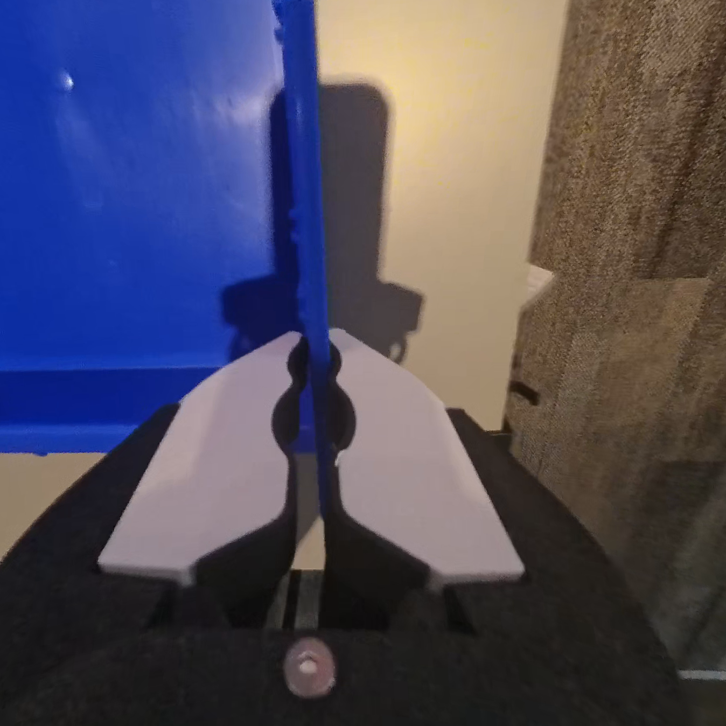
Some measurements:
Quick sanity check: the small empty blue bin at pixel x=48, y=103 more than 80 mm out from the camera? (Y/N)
Y
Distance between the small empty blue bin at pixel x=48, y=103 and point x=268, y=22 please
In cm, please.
9.2 cm
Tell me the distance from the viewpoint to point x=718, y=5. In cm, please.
77.5 cm
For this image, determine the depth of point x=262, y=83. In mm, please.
158 mm
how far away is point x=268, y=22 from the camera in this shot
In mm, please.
151 mm
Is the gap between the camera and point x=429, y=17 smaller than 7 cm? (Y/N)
N
